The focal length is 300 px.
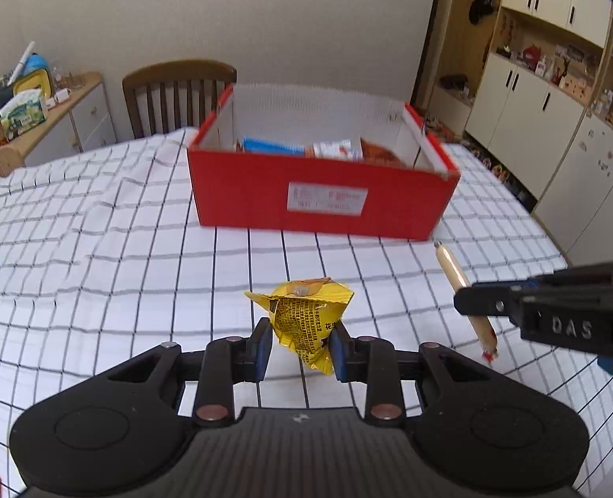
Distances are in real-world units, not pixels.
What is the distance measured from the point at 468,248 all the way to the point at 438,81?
9.678 feet

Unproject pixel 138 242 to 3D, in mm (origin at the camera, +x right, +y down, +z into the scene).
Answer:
(-199, -9, 313)

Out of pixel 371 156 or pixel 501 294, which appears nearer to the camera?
pixel 501 294

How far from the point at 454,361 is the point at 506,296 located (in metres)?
0.08

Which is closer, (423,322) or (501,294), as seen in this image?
(501,294)

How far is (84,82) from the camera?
2.414 feet

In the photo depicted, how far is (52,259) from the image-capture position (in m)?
0.28

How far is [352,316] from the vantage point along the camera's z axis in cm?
28.0

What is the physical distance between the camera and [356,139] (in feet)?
1.54

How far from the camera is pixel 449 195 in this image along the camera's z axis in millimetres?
297

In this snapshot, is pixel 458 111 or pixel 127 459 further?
pixel 458 111

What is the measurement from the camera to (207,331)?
253mm

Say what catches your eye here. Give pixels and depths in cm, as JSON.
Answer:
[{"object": "crumpled yellow snack packet", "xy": [305, 319], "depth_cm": 13.8}, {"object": "wooden chair", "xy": [180, 97], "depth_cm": 95.1}, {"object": "open red cardboard box", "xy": [323, 196], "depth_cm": 30.1}]

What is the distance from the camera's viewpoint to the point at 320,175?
0.28 metres

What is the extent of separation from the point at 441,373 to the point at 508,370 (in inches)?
10.39

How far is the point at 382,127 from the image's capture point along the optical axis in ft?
1.48

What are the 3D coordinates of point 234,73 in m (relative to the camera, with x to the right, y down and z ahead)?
(-0.235, -0.582, 0.838)

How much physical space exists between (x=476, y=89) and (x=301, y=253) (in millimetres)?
2861
